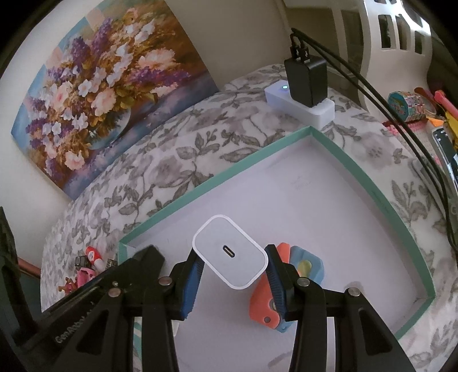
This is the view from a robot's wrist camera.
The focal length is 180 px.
Q1. Which statement about distance from the camera is false: the white power strip @ (318, 115) is nearer or the white charger @ (223, 245) is nearer?
A. the white charger is nearer
B. the white power strip is nearer
A1. B.

Q2. Would moving the white charger @ (223, 245) leftward in the camera view bring it horizontally closer to the white power strip @ (318, 115)?
A. yes
B. no
A2. B.

Q3. After rotating the image a quarter turn to the left, would the white power strip @ (318, 115) sit below or above the white charger @ (223, 245)?
A. below
B. above
A3. B.

